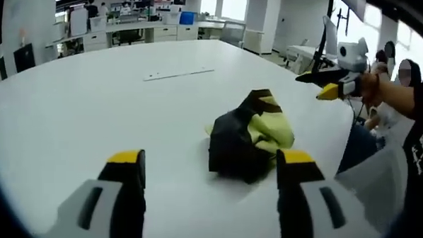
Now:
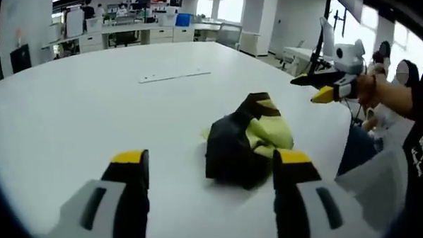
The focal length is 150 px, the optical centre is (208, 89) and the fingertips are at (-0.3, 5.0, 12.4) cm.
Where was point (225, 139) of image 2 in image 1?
[227, 135]
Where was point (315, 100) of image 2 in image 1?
[321, 97]
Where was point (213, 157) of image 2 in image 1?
[216, 153]
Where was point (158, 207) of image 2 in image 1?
[160, 202]
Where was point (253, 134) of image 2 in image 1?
[255, 130]
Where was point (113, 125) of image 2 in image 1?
[117, 123]
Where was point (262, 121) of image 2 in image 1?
[264, 117]
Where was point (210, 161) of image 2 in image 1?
[213, 157]
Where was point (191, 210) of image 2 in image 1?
[193, 203]
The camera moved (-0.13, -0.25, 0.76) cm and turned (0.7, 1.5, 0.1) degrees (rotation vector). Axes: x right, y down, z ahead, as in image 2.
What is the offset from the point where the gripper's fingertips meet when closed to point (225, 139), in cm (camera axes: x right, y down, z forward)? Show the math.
In image 1: (227, 135)
Lens distortion: small
Corrected for the turn = (227, 135) rotated by (-0.7, -1.5, -0.1) degrees = (223, 137)
Parallax in x = 223 - 225 = -2 px, too small to triangulate
Estimated depth ≈ 20.8 cm
Right of the camera ≈ 2.4 cm
Down from the camera ≈ 7.3 cm
From the fingertips = (right, down, depth) - fingertips = (2.4, 7.3, 20.8) - (-0.3, 5.0, 12.4) = (2.7, 2.3, 8.4) cm
Between the fingers? no
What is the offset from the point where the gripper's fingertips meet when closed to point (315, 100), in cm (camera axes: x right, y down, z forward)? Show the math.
In image 1: (321, 97)
Lens distortion: too large to triangulate
Estimated depth ≈ 23.5 cm
Right of the camera ≈ 20.7 cm
Down from the camera ≈ 2.2 cm
From the fingertips = (right, down, depth) - fingertips = (20.7, 2.2, 23.5) - (-0.3, 5.0, 12.4) = (21.0, -2.8, 11.1) cm
Between the fingers? no
